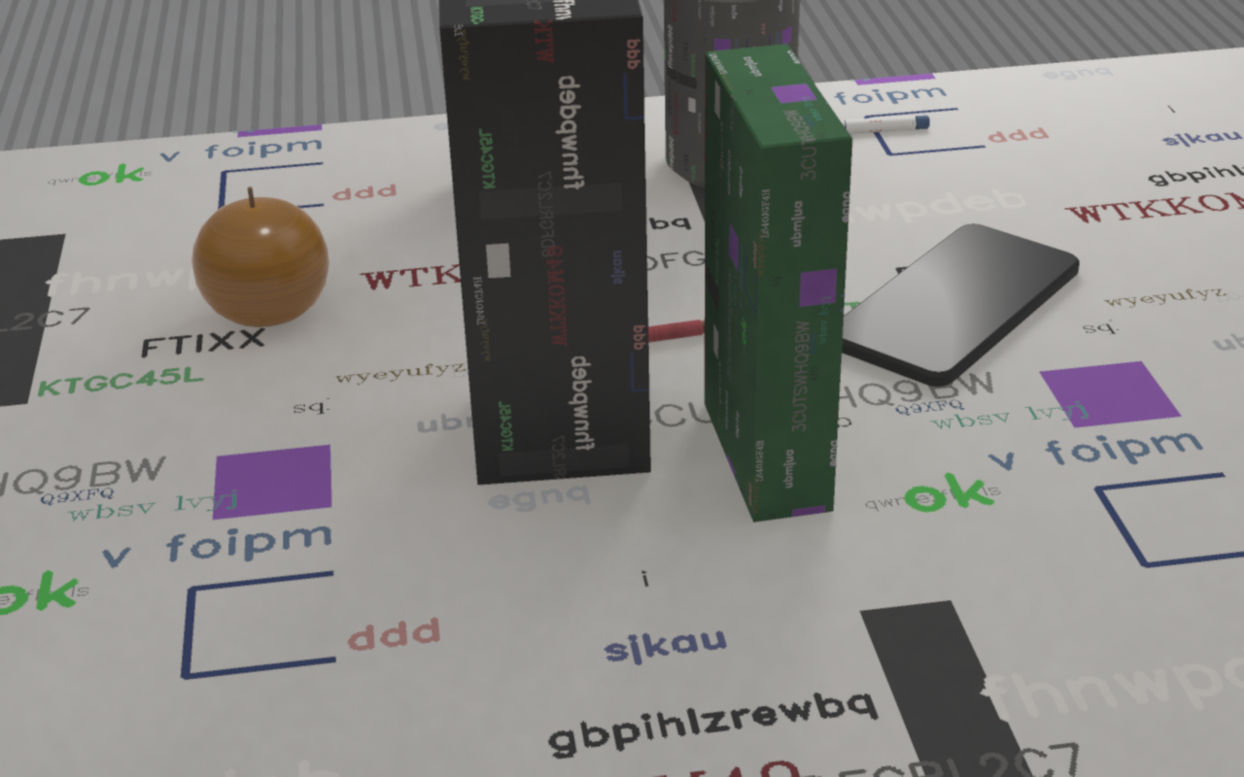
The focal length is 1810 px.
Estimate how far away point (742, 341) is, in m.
0.730
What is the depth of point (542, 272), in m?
0.725
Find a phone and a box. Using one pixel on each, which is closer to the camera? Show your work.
Phone: at (955, 303), depth ≈ 88.2 cm
Box: at (551, 233), depth ≈ 71.6 cm
Comparison: 71.6 < 88.2
Answer: box
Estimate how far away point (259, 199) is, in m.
0.879
